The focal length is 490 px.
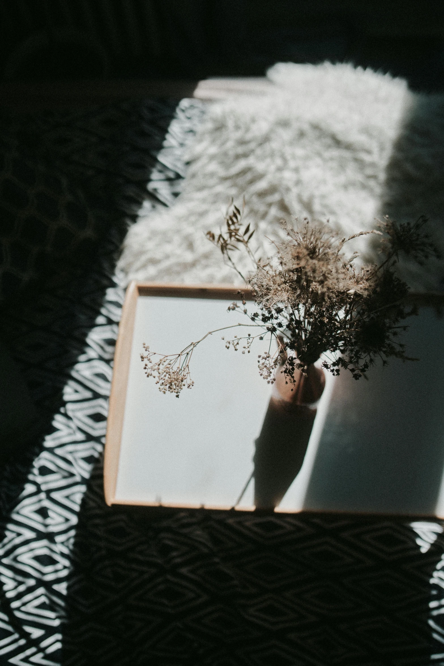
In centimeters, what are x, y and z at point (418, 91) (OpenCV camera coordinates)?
(83, -103, 209)

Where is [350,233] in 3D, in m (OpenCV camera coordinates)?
(0.40, -0.31, 1.53)

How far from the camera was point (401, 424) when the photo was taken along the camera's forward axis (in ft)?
3.41

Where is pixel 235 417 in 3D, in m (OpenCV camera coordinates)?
(0.03, 0.18, 1.05)

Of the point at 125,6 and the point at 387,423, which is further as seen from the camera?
the point at 125,6

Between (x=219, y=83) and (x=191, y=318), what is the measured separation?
4.89ft

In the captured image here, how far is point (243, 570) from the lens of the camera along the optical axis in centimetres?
101

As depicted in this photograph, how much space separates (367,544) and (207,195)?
3.74ft

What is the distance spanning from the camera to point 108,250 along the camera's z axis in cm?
151

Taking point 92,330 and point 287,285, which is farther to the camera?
point 92,330

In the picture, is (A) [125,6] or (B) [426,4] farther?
(B) [426,4]

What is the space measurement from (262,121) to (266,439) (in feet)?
4.12

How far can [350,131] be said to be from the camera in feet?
5.74

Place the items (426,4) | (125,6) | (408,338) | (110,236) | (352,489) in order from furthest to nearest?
(426,4) > (125,6) > (110,236) > (408,338) > (352,489)

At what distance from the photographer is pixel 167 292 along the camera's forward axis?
1253 millimetres

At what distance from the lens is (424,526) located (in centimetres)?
102

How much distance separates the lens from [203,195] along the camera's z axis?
163cm

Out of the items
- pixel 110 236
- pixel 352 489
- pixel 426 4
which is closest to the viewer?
pixel 352 489

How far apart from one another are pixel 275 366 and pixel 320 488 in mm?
363

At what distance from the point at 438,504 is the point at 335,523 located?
21 centimetres

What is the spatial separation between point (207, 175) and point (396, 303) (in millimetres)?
1024

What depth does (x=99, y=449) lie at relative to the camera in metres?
1.18

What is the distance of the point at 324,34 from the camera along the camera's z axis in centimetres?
260
